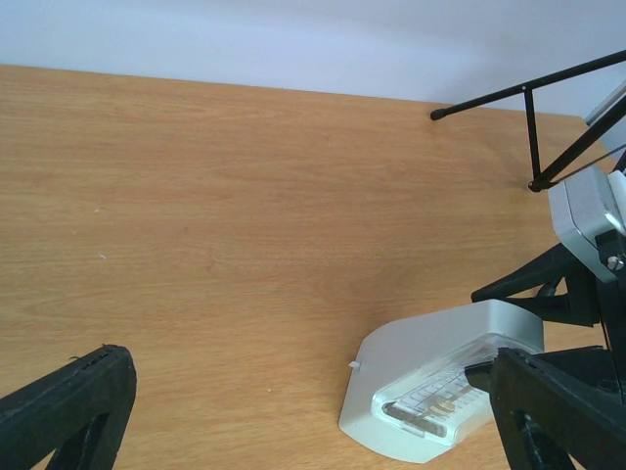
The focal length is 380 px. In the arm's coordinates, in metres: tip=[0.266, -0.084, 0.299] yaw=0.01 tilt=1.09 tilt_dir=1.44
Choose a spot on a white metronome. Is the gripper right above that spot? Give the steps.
White metronome: at (412, 405)
Spot straight below the gripper: (225, 464)
Error right in the image ≈ 0.138 m
Error up in the image ≈ 0.039 m
Image right, in the arm's axes = (cos(yaw), sin(yaw)) = (cos(0.01), sin(0.01)) = (1.000, 0.010)
Image up, in the arm's axes = (-sin(yaw), cos(yaw)) = (-0.010, 1.000)
Move = error right × image right + error up × image up = 0.138 × (1.000, 0.010) + 0.039 × (-0.010, 1.000) = (0.138, 0.040) m
Goal = tip + move = (0.266, -0.084) + (0.138, 0.040) = (0.404, -0.044) m
Distance to move = √(0.138² + 0.040²) = 0.144 m
Lined up (within 0.02 m)? 0.144 ≥ 0.02, so no
